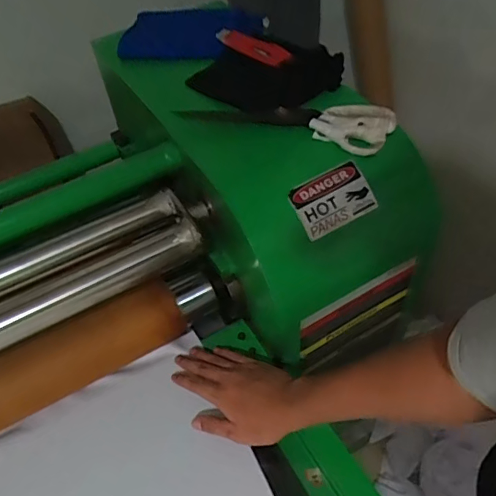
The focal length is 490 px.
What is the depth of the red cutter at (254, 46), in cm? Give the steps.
Opposite edges: (216, 35), (290, 60)
Actual size across the line of sight ≈ 12.7 cm
Apparent size = √((290 - 216)² + (60 - 35)²) = 78 px
Depth = focal length · actual size / apparent size = 490 · 12.7 / 78 = 79.8 cm
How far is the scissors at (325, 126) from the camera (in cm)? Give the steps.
Opposite edges: (177, 114), (395, 114)
Actual size across the line of sight ≈ 30.5 cm
Apparent size = 395 - 177 = 218 px
Depth = focal length · actual size / apparent size = 490 · 30.5 / 218 = 68.6 cm
